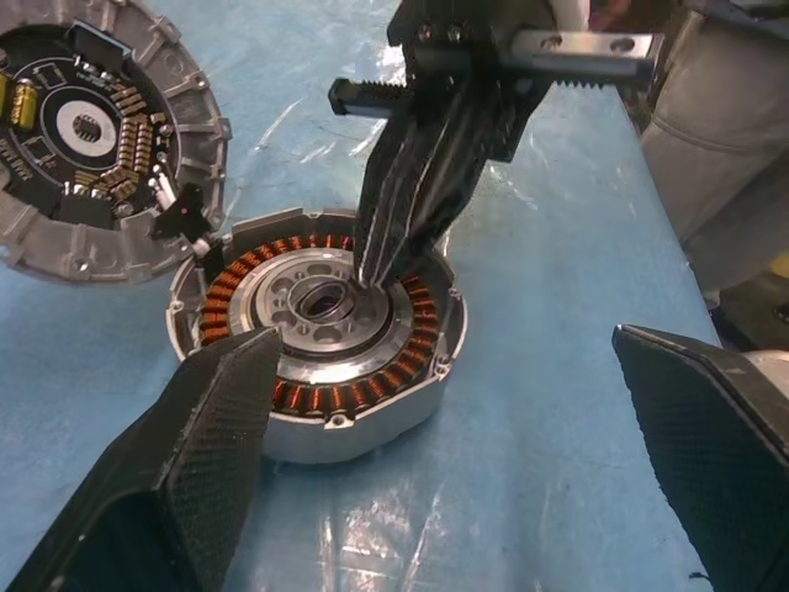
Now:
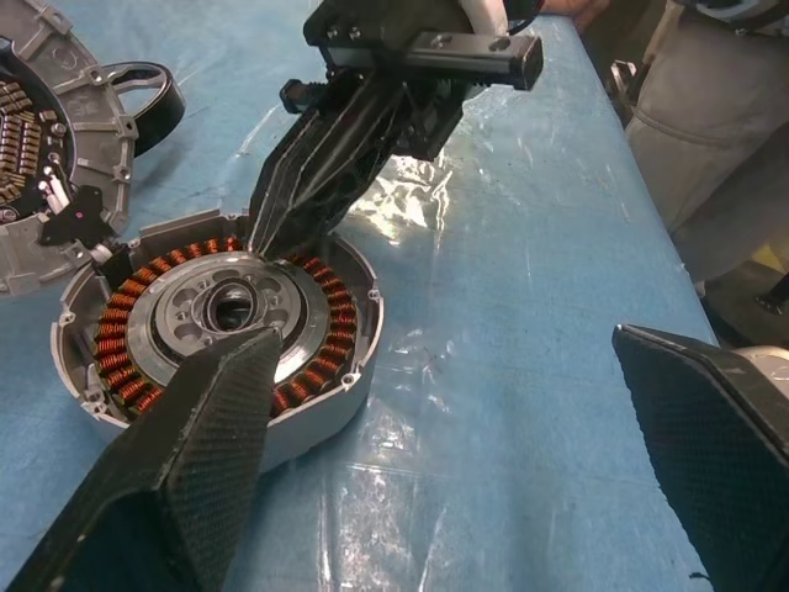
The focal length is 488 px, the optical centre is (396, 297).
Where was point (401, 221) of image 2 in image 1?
hidden
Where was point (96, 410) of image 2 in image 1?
hidden
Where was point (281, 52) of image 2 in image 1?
[327, 56]
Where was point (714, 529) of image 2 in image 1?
on the gripper
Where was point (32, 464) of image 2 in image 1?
hidden
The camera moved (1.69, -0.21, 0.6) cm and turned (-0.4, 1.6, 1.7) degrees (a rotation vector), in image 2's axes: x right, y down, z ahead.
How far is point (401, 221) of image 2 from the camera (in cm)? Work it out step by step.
Same point in image 1: hidden, so can't triangulate
Depth by eye ~ 24.1 cm
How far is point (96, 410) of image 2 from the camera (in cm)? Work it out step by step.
Same point in image 1: hidden, so can't triangulate
Depth by eye ~ 11.8 cm
